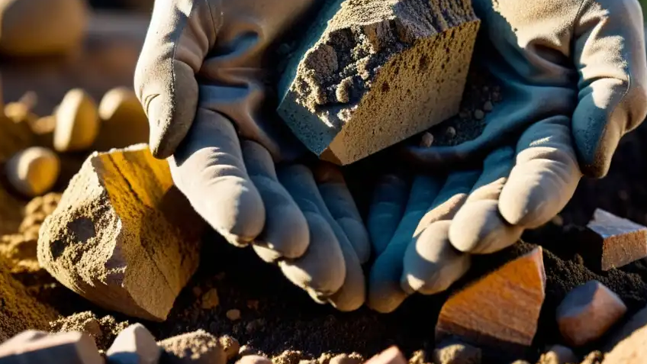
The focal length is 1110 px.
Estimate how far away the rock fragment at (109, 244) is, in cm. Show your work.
Endpoints: (167, 162), (83, 297)
Real span ≈ 6.9 cm
Apparent span = √((167 − 83)² + (297 − 162)²) = 159 px
Depth = focal length × real span ÷ apparent span = 1110 × 6.9 ÷ 159 = 48.2 cm
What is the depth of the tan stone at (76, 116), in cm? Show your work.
Endpoints: (76, 88), (76, 150)
Real span ≈ 3.8 cm
Apparent span = 150 − 88 = 62 px
Depth = focal length × real span ÷ apparent span = 1110 × 3.8 ÷ 62 = 68.0 cm
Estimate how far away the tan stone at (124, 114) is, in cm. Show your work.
Endpoints: (121, 86), (121, 147)
Real span ≈ 3.8 cm
Apparent span = 147 − 86 = 61 px
Depth = focal length × real span ÷ apparent span = 1110 × 3.8 ÷ 61 = 69.1 cm
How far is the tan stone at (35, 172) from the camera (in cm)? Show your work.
Endpoints: (4, 171), (59, 171)
Real span ≈ 3.1 cm
Apparent span = 59 − 4 = 55 px
Depth = focal length × real span ÷ apparent span = 1110 × 3.1 ÷ 55 = 62.6 cm
